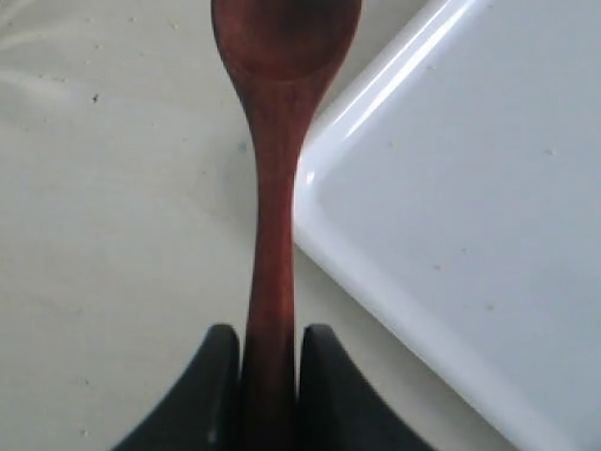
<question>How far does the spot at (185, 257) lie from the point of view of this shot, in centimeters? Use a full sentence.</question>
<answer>From where the picture was taken, the spot at (185, 257) is about 26.4 cm away.</answer>
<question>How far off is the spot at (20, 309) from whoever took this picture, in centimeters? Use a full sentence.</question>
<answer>The distance between the lens and the spot at (20, 309) is 26.3 cm.</answer>
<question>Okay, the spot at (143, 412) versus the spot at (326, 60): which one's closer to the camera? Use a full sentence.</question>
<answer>Measured from the camera, the closer of the spot at (143, 412) and the spot at (326, 60) is the spot at (326, 60).</answer>
